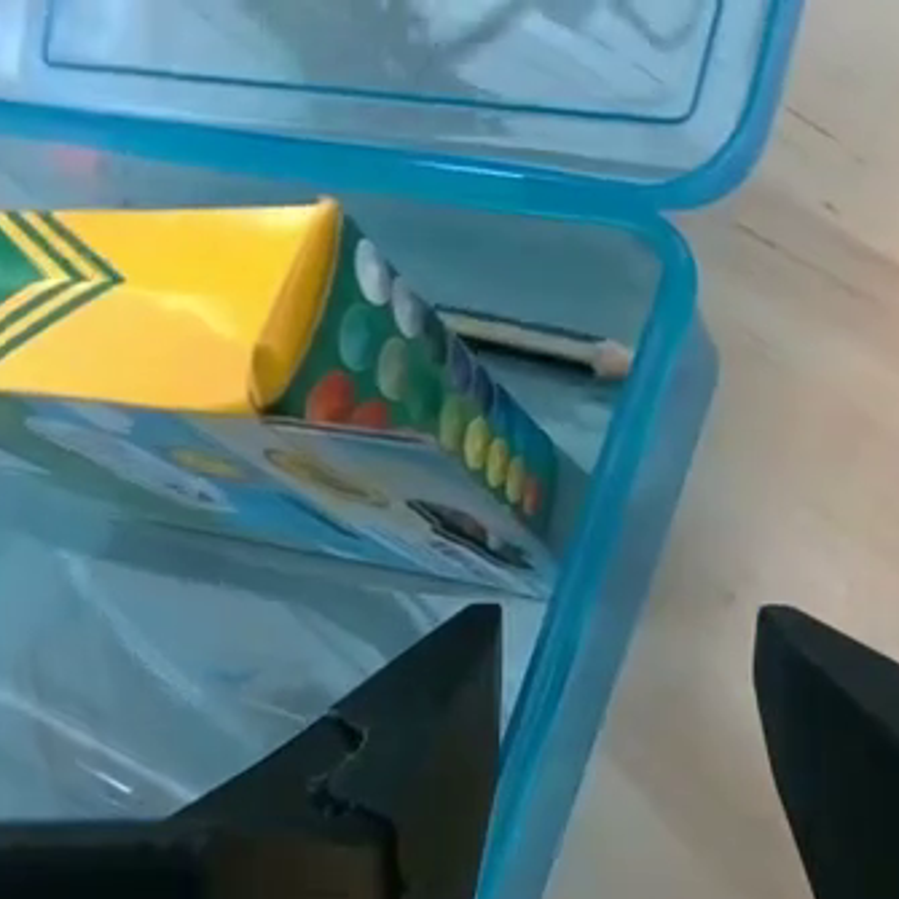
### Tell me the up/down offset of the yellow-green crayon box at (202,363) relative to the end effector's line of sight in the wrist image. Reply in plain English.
The yellow-green crayon box is 3.7 centimetres up.

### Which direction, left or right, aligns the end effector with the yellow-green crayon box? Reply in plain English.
Easy: left.

